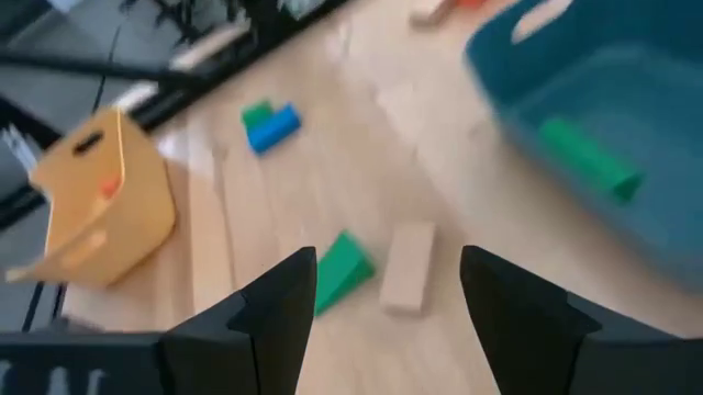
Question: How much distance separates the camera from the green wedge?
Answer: 24.7 centimetres

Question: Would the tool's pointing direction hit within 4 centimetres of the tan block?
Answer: No

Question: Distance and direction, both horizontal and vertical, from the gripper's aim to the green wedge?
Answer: Left 1.8 centimetres and down 7.9 centimetres

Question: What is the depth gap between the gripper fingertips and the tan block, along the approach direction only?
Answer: 9.9 centimetres

